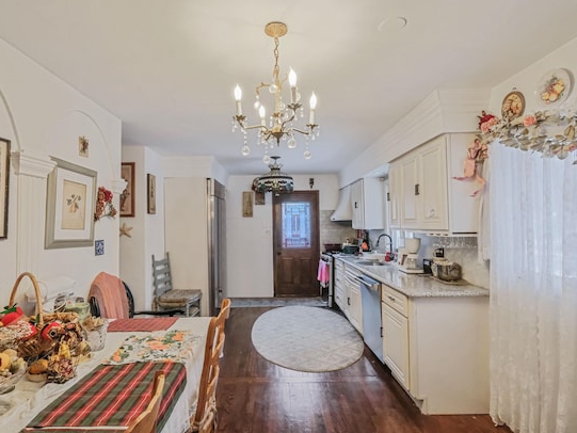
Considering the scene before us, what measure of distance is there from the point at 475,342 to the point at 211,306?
10.2 feet

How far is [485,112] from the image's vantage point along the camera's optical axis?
2406mm

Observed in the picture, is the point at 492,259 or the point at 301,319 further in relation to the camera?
the point at 301,319

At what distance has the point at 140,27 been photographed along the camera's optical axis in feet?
4.73

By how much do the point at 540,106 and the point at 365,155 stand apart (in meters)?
2.37

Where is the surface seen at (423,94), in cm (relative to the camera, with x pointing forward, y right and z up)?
(239, 104, 95)

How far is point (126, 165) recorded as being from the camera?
3.43 meters

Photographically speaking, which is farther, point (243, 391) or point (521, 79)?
point (243, 391)

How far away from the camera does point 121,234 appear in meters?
3.37

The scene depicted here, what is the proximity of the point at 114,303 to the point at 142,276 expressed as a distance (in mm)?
1048

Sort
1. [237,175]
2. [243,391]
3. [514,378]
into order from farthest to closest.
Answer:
[237,175] → [243,391] → [514,378]

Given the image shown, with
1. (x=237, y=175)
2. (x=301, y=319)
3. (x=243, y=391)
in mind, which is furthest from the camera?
(x=237, y=175)

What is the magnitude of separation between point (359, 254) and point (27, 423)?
4.54 meters

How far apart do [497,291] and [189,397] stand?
209 cm

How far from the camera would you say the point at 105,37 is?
1.51m

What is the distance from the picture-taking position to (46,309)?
170 cm

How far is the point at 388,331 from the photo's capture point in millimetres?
2803

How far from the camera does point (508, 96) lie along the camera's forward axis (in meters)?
2.21

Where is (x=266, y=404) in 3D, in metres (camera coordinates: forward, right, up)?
(2.41, -0.19, -1.52)

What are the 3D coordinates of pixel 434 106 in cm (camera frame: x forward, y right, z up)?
(243, 114, 87)

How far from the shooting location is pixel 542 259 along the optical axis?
6.17 feet

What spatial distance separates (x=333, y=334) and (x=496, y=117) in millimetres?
2954

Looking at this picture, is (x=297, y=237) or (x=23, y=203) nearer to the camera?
(x=23, y=203)
